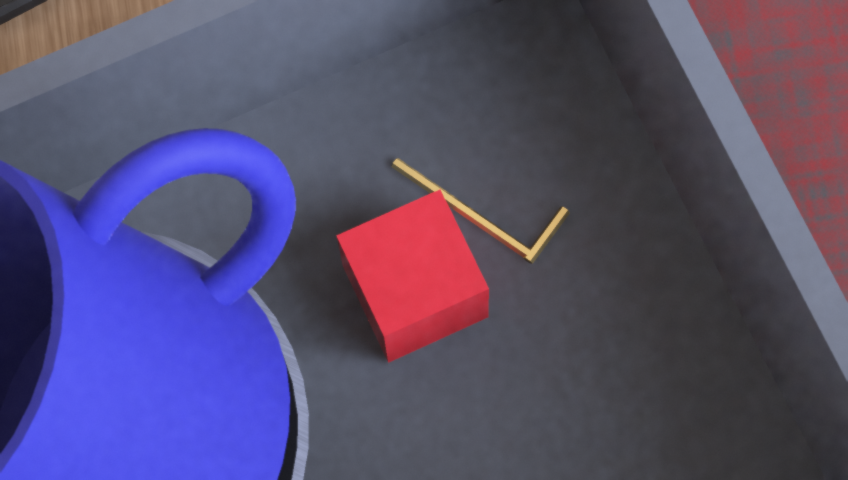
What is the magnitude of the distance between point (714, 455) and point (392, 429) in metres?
0.087

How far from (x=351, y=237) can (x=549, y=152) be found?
7.0cm

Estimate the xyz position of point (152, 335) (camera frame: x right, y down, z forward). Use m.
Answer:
(-0.059, 0.021, 0.500)

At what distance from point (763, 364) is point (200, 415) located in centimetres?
18.0

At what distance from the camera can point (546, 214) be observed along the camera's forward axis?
63.6 centimetres

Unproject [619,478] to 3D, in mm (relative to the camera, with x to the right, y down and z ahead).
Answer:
(52, 64, 615)

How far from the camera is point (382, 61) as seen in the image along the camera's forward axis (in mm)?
649

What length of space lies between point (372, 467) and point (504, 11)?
13.6cm

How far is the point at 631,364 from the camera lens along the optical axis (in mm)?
623

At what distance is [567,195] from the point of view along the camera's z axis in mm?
637

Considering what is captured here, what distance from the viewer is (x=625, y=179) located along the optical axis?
2.094ft

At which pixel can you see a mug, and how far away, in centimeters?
(140,326), 49.7 centimeters

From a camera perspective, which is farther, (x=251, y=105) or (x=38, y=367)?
(x=251, y=105)

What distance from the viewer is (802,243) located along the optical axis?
1.828ft

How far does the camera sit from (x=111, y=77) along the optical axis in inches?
22.91

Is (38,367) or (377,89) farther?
(377,89)

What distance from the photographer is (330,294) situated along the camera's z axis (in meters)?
0.631

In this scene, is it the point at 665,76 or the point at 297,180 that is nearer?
the point at 665,76
